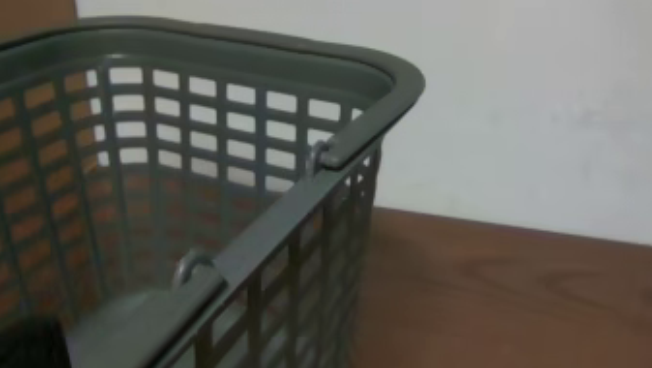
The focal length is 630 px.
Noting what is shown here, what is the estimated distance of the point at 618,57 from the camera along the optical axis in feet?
2.03

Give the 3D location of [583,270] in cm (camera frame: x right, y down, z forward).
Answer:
(27.5, 9.2, 66.5)

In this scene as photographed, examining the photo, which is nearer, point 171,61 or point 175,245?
point 171,61

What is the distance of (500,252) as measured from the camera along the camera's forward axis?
690mm

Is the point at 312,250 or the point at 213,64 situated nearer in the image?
the point at 312,250

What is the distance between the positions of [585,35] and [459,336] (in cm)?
32.5

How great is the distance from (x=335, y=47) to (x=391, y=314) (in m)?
0.29

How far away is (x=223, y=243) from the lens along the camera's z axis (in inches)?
20.39

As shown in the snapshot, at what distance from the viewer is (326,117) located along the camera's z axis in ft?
1.49

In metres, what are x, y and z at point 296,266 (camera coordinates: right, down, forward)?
(-0.013, 0.038, 0.302)

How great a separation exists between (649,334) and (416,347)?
0.22 metres

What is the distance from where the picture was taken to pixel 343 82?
1.362 ft

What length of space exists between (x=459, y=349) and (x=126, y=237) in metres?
0.30

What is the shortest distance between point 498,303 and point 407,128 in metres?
0.22

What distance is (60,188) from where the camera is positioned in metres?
0.49

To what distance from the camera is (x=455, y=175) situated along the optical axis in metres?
0.73

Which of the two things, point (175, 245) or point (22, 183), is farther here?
point (175, 245)

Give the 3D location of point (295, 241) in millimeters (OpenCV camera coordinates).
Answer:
(-14, 25, 292)

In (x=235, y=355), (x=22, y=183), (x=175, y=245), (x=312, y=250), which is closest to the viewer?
(x=235, y=355)

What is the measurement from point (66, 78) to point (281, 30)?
0.28 metres

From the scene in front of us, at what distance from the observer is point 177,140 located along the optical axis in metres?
0.53

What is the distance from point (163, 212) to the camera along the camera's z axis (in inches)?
21.39

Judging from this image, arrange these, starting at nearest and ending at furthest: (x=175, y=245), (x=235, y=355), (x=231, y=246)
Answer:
(x=231, y=246)
(x=235, y=355)
(x=175, y=245)
